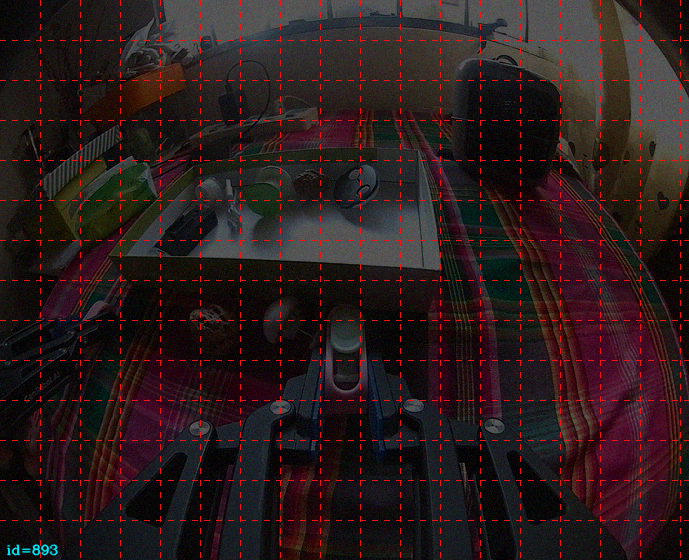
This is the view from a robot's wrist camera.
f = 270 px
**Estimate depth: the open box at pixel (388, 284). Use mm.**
Its depth is about 127 millimeters.

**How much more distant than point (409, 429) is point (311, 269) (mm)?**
Around 56 millimeters deeper.

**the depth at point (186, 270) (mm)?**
About 144 millimeters.

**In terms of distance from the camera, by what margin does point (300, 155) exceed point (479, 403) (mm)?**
115 millimeters behind.

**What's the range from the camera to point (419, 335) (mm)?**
Depth: 133 millimeters.

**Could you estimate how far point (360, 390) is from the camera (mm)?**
The depth is 96 millimeters.

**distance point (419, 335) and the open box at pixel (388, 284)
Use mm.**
About 32 millimeters apart.

